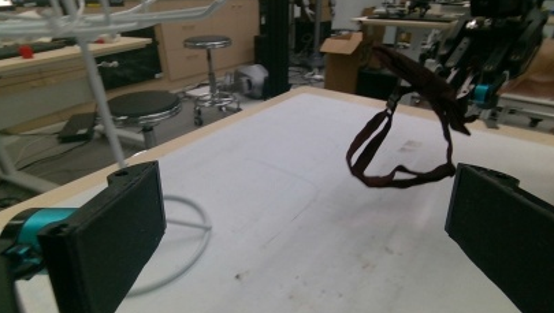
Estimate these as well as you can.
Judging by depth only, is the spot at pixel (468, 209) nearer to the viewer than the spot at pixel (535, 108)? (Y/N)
Y.
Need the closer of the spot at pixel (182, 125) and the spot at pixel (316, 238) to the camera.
spot at pixel (316, 238)
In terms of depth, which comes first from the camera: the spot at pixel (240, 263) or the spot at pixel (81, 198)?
spot at pixel (240, 263)
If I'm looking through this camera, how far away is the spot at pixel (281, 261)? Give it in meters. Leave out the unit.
0.276
